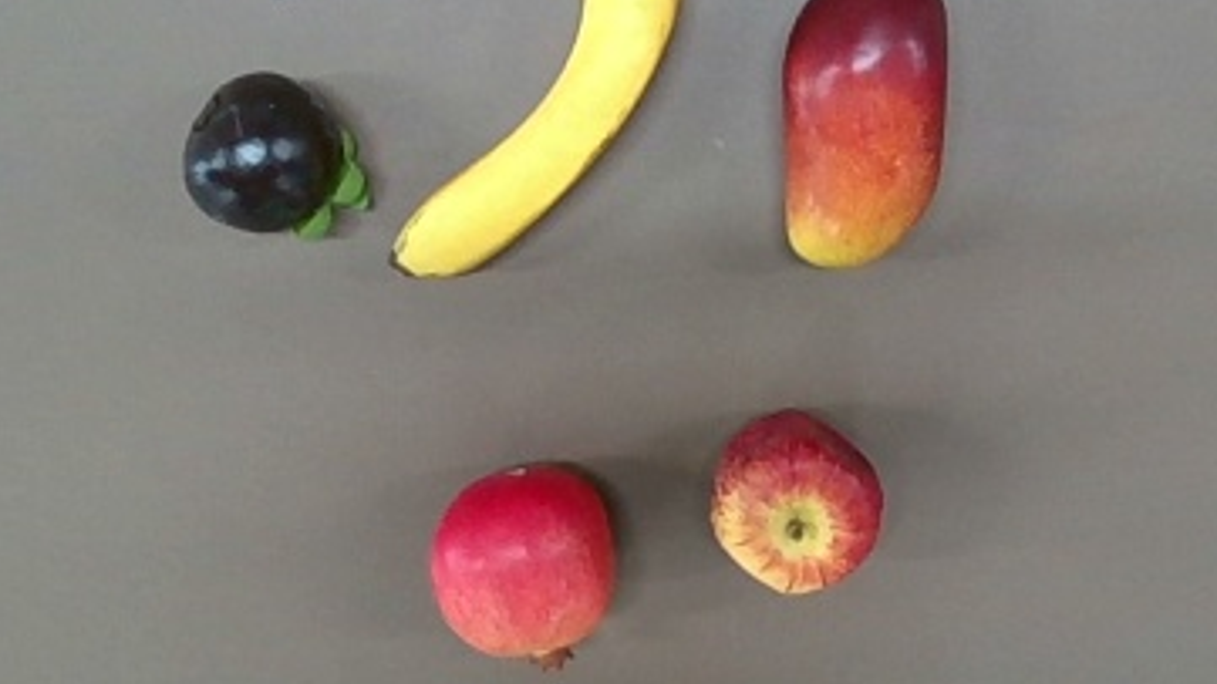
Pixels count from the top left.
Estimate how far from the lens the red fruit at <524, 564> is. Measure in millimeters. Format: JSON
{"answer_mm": 522}
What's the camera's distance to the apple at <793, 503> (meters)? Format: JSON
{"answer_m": 0.517}
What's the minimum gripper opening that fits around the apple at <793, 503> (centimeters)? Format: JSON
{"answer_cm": 7.3}
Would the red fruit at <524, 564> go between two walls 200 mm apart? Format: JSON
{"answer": true}
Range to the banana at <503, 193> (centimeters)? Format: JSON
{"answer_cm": 51.3}
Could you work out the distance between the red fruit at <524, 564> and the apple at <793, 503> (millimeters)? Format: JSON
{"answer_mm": 110}
